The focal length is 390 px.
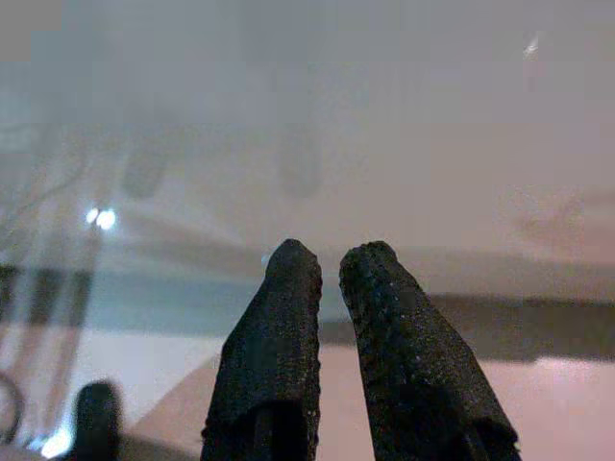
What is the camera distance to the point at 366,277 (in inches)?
3.35

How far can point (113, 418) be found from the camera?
23.37 inches

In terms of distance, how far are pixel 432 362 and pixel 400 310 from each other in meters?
0.011

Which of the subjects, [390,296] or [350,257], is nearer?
[390,296]

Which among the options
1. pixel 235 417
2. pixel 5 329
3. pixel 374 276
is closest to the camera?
pixel 235 417

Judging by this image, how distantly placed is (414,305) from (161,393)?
0.642 metres

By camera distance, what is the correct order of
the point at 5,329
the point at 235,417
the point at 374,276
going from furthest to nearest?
the point at 5,329, the point at 374,276, the point at 235,417

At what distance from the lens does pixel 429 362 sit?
6.1 centimetres

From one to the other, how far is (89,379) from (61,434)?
83 millimetres

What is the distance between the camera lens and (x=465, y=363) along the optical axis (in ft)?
0.206

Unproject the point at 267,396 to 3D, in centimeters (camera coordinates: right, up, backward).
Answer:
(-0.6, -2.5, -5.7)

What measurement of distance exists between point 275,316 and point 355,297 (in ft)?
0.090

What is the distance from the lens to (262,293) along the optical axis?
77 millimetres

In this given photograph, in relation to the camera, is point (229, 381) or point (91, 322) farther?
point (91, 322)

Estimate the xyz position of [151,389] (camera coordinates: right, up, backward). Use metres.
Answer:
(-0.245, -0.259, -0.610)

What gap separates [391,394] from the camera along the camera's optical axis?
0.065 metres

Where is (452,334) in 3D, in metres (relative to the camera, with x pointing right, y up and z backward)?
(0.026, -0.019, -0.068)

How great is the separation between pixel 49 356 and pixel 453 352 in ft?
2.401

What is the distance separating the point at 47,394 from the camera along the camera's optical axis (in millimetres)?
605

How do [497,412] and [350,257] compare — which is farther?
[350,257]

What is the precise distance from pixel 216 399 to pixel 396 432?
0.030 metres

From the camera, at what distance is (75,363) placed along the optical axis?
0.616 m

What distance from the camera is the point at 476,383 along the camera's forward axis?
0.060 metres
